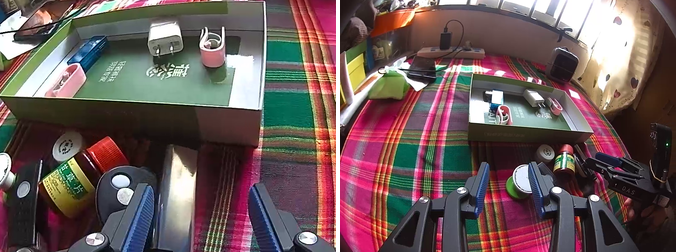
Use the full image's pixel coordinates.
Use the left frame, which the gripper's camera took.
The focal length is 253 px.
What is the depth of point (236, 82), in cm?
20.2
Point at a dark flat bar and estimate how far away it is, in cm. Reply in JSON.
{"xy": [177, 204], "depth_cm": 13.0}
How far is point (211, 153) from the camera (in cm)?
16.4
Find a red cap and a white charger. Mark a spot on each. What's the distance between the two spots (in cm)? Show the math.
Red cap: pixel (107, 154), depth ~ 14.3 cm
White charger: pixel (164, 38), depth ~ 22.8 cm
Gap across the image ~ 10.3 cm
Depth gap = 22.8 - 14.3 = 8.5 cm
Straight-line distance = sqrt(gap across the image**2 + depth gap**2) = sqrt(10.3**2 + 8.5**2) = 13.4 cm
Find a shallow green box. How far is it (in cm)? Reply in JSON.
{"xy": [134, 114], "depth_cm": 16.4}
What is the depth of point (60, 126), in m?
0.203
